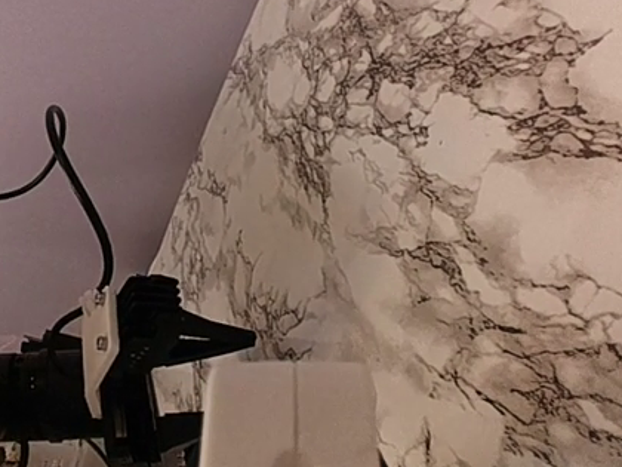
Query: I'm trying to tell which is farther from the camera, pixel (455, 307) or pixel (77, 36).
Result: I think pixel (77, 36).
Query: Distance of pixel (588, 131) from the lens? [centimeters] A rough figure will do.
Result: 17 cm, roughly.
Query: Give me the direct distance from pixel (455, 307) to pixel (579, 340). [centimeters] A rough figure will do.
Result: Looks like 6 cm.
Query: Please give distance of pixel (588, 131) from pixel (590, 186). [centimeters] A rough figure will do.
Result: I'd say 2 cm.
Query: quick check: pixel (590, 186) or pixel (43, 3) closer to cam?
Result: The closer one is pixel (590, 186).
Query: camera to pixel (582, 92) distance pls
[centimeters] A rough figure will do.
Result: Maybe 17 cm.
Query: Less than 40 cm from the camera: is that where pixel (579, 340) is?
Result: yes
